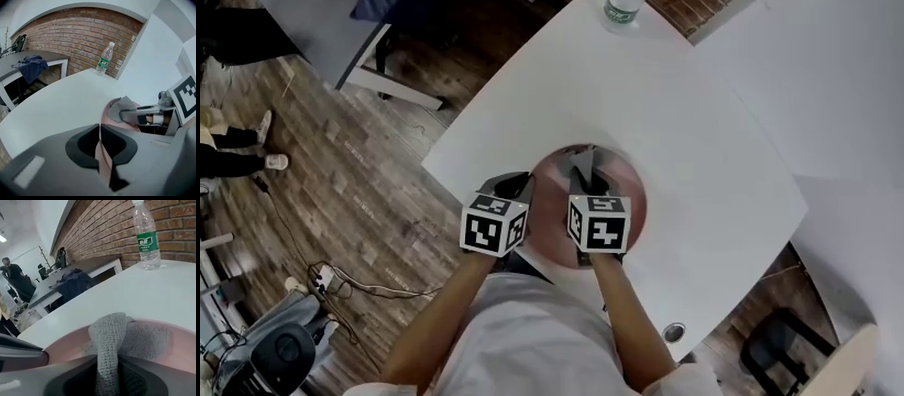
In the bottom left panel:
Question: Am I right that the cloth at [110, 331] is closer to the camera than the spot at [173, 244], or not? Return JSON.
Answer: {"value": true}

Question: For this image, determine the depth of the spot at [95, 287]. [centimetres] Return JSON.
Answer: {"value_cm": 32.1}

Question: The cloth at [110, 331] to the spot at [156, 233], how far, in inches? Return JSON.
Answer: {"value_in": 12.0}

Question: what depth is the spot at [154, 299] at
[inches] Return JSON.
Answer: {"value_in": 6.8}

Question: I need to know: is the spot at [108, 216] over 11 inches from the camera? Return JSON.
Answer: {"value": true}

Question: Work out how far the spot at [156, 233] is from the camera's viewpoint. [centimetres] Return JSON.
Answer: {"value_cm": 22.6}

